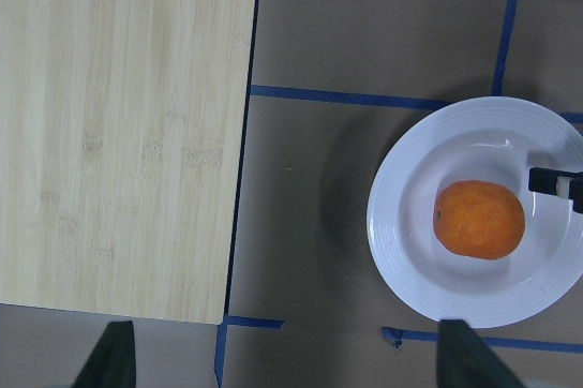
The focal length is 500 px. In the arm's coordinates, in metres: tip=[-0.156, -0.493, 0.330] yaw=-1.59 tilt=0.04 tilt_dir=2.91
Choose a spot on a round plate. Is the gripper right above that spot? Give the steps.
Round plate: pixel (491, 139)
Going straight down, the gripper lands at: (258, 163)
Offset right in the image ≈ 0.220 m
Offset up in the image ≈ 0.024 m
Image right, in the arm's axes = (cos(yaw), sin(yaw)) = (cos(-1.59), sin(-1.59)) = (-0.019, -1.000)
Image up, in the arm's axes = (-sin(yaw), cos(yaw)) = (1.000, -0.019)
Move = offset right * image right + offset up * image up = 0.220 * (-0.019, -1.000) + 0.024 * (1.000, -0.019) = (0.020, -0.220) m
Goal = tip + move = (-0.156, -0.493) + (0.020, -0.220) = (-0.136, -0.713) m
Length of the move = sqrt(0.020^2 + (-0.220)^2) = 0.221 m
Lined up (within 0.02 m)? 0.221 >= 0.02, so no
